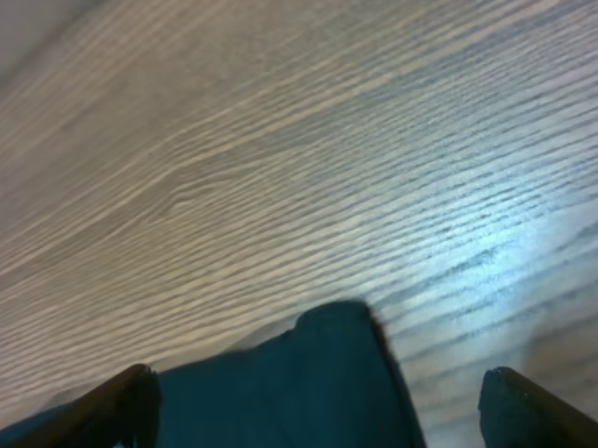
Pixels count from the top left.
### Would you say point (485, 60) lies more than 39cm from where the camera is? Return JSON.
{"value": false}

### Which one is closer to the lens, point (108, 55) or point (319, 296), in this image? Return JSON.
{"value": "point (319, 296)"}

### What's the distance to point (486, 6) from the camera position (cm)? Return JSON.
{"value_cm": 19.6}

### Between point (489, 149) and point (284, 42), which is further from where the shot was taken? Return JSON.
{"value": "point (284, 42)"}

